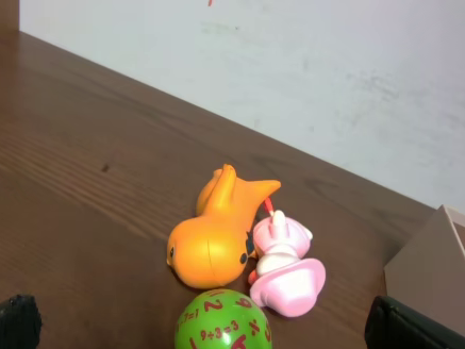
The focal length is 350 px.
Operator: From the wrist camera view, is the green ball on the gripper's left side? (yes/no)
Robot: No
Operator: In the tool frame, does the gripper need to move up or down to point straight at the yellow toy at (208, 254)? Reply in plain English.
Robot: Go down.
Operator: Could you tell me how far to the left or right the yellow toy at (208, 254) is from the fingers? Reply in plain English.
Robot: 0.8 centimeters right or so.
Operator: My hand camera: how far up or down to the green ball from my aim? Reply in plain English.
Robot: 10.5 centimeters down relative to the gripper axis.
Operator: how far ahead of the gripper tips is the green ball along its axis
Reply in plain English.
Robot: 7.7 centimeters more.
